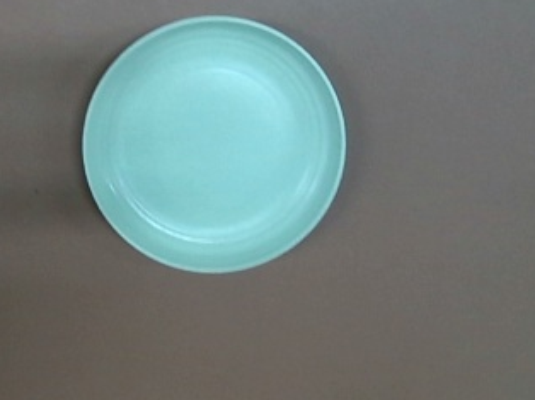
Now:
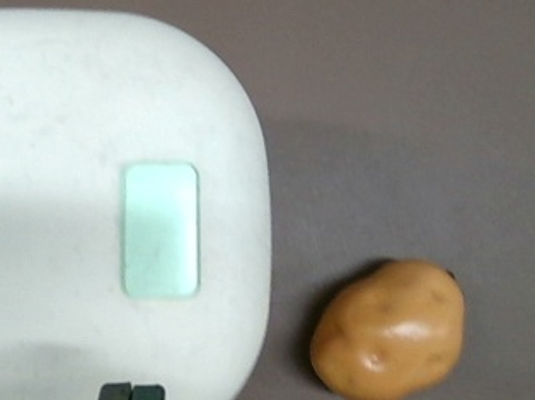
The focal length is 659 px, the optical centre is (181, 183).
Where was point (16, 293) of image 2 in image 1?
out of view
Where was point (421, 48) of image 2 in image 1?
out of view
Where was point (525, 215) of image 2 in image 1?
out of view
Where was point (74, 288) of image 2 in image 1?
out of view
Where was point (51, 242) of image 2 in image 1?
out of view
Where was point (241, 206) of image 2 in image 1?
out of view
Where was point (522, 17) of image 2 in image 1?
out of view
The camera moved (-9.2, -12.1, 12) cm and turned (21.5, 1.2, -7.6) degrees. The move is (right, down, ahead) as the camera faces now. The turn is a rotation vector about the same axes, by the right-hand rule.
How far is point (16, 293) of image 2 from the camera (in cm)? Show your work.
Same point in image 1: out of view, so can't triangulate
Estimated depth ≈ 21.6 cm
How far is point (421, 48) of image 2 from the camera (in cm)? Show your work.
Same point in image 1: out of view, so can't triangulate
Estimated depth ≈ 41.7 cm
